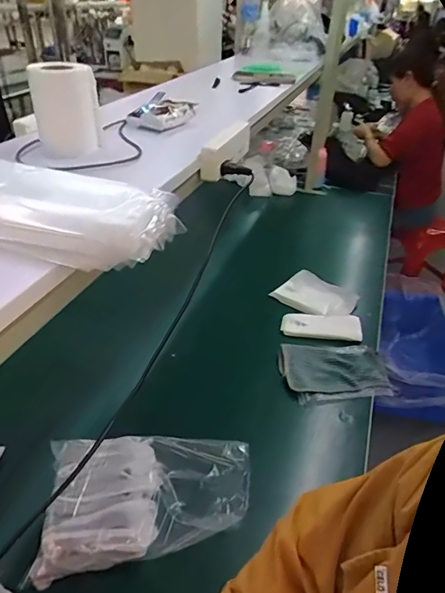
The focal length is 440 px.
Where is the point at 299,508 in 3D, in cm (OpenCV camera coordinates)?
(7.6, 20.7, 43.4)

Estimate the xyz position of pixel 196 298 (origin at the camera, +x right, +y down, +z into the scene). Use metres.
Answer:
(-0.093, 0.006, 1.610)

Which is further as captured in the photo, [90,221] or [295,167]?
[295,167]

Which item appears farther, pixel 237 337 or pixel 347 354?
pixel 237 337

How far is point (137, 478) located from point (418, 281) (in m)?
1.854

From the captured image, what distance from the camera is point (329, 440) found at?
0.837 metres

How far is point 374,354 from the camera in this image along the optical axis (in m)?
1.010

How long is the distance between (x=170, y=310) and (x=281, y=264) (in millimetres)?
747

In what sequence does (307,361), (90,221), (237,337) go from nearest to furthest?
(90,221) < (307,361) < (237,337)

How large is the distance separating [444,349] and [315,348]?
4.542 ft

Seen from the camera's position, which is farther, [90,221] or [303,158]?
[303,158]

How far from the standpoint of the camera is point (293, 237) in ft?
6.389

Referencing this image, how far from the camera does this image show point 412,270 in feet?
8.576

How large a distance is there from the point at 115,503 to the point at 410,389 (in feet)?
4.378

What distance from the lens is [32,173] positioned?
47.1cm

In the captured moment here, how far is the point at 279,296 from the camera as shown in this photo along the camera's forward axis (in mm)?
1209

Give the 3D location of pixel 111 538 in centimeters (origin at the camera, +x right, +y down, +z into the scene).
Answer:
(-15.1, 33.3, 60.9)

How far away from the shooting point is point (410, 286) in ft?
7.056

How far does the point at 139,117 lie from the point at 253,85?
0.527 meters

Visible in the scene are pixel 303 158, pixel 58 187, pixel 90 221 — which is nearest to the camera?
pixel 90 221

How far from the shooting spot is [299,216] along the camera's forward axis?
190.9cm

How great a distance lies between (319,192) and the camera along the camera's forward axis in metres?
1.877

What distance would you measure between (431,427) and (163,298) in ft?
3.684
